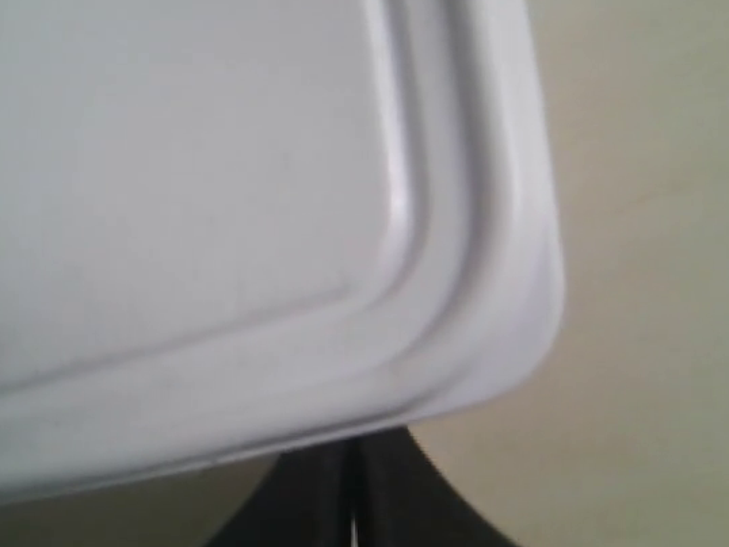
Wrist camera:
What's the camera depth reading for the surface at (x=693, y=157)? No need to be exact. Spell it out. One hundred twenty-seven millimetres.
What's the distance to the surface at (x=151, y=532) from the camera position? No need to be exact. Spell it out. One hundred fifty-nine millimetres.
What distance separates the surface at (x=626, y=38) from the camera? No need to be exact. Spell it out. One hundred thirty-one millimetres.
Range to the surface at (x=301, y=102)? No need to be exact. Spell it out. One hundred fifty-one millimetres.
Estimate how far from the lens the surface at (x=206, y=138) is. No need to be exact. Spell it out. One hundred fifty-three millimetres.
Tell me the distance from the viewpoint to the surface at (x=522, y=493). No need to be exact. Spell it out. One hundred thirty-six millimetres.
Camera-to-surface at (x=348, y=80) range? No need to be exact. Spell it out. One hundred fifty millimetres.
